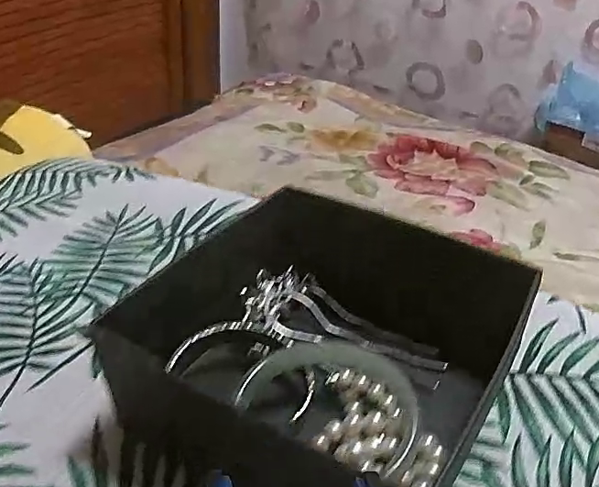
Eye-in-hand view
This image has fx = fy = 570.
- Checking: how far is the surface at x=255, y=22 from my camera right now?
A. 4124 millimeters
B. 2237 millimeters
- B
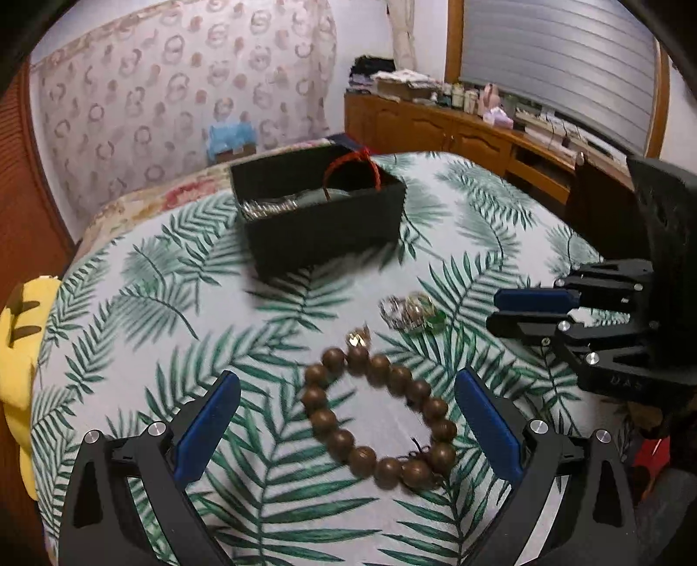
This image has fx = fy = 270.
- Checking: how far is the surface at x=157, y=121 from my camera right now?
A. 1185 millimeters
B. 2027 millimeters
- A
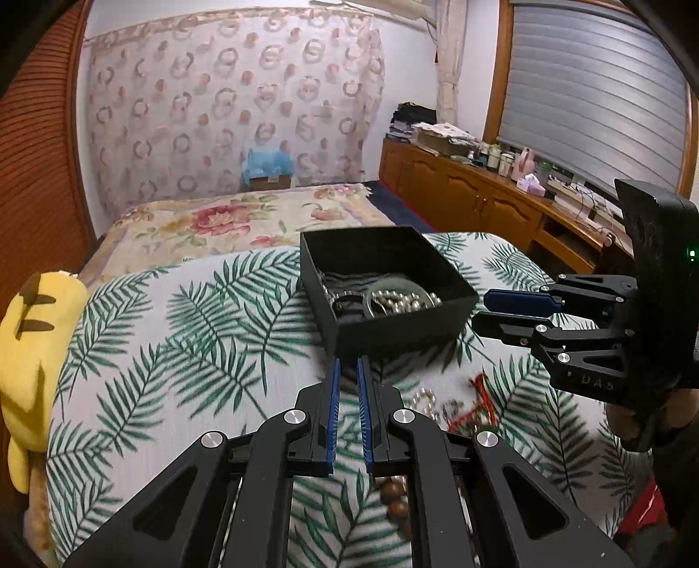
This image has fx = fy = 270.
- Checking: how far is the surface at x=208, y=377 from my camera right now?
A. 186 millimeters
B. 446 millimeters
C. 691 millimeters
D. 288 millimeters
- A
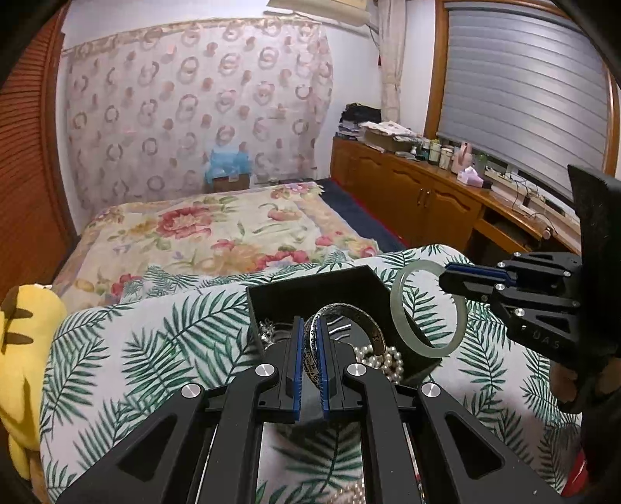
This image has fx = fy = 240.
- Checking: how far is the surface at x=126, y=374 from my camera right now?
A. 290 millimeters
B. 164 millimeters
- B
